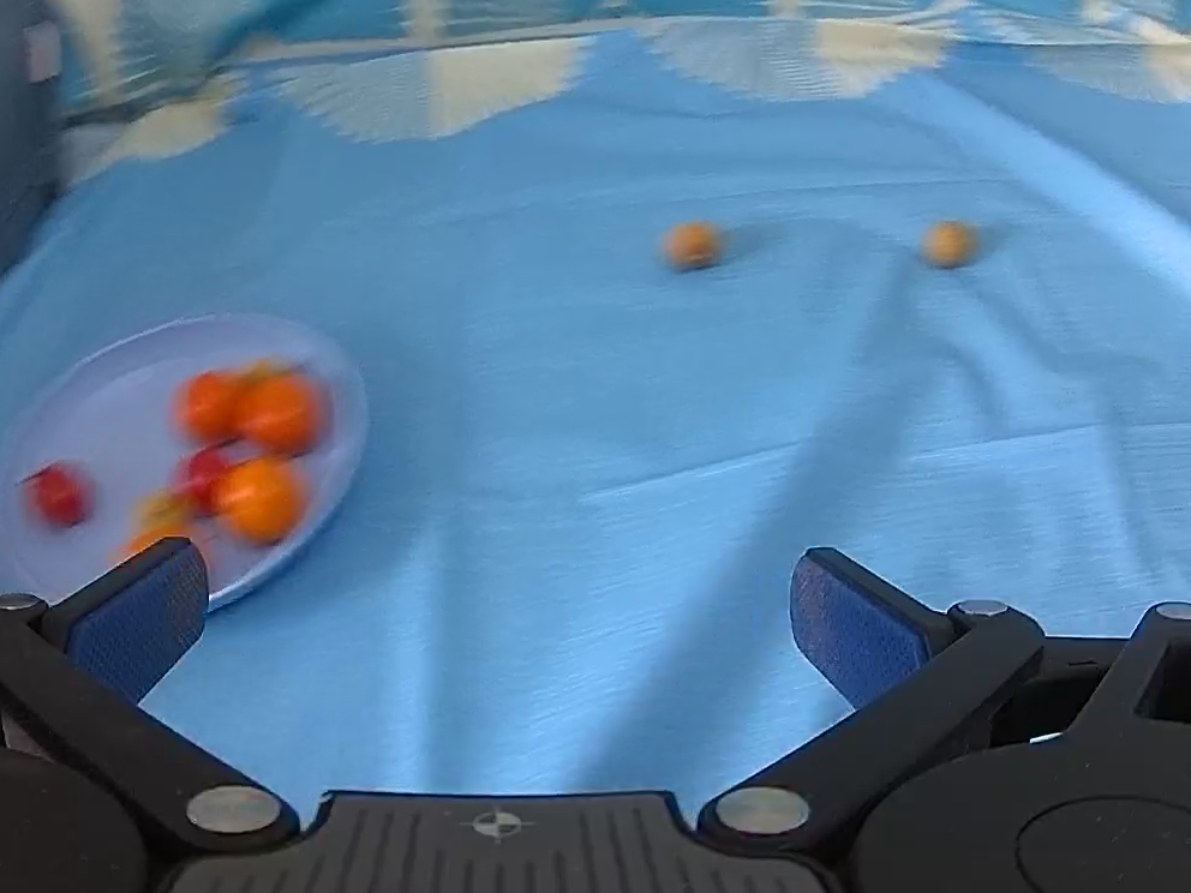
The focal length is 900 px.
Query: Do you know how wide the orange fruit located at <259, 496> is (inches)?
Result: Something like 1.5 in.
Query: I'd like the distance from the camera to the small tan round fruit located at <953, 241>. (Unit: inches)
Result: 17.6 in, roughly.
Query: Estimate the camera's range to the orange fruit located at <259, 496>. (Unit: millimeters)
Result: The depth is 373 mm.
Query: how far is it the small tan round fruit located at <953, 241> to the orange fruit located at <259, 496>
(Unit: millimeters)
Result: approx 380 mm
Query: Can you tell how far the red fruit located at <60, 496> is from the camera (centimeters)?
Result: 39.4 cm, roughly.
